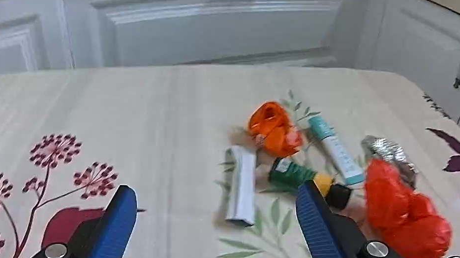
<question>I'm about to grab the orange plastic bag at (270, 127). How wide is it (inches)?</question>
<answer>1.5 inches</answer>
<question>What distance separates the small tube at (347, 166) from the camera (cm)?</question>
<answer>26.4 centimeters</answer>
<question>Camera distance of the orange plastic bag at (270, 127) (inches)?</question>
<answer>10.7 inches</answer>
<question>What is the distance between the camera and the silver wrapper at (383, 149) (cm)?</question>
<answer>27.4 centimeters</answer>
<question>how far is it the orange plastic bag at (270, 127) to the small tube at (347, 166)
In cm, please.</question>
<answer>8.4 centimeters</answer>
